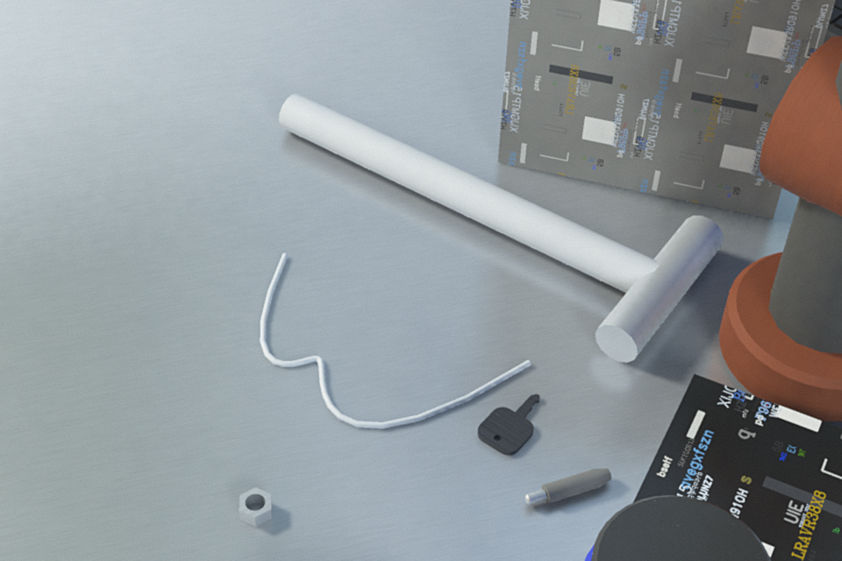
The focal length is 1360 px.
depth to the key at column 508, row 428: 735mm
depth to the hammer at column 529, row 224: 819mm
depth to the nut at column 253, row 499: 698mm
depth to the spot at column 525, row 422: 738mm
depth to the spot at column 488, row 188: 836mm
